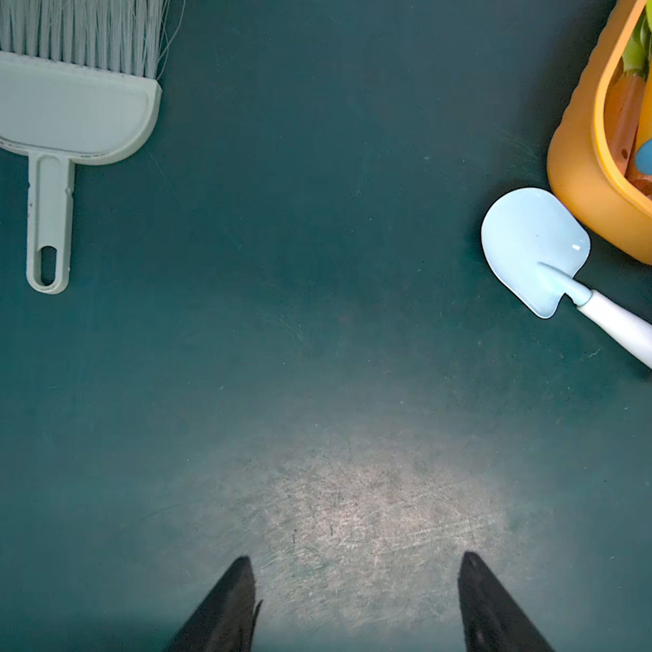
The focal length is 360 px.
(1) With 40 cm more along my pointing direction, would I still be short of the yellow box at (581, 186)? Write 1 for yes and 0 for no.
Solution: 0
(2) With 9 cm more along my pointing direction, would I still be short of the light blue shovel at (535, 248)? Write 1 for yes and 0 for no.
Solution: 1
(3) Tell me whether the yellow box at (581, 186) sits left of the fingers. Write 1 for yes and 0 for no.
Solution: 0
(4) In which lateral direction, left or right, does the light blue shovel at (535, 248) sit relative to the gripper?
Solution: right
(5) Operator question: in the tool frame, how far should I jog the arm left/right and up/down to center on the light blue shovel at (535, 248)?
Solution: 13.4 cm to the right; 2.5 cm up
